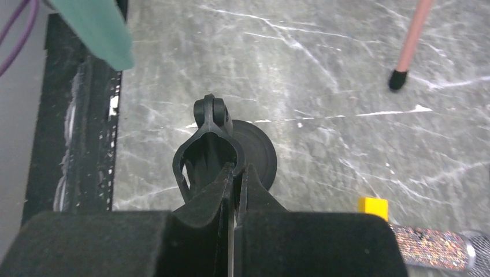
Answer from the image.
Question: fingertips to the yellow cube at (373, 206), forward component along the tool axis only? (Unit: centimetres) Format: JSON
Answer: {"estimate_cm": 4.2}

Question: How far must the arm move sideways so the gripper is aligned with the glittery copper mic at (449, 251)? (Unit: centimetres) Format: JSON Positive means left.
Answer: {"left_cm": -21.1}

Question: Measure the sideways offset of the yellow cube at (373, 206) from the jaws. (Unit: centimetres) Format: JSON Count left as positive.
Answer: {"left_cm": -14.7}

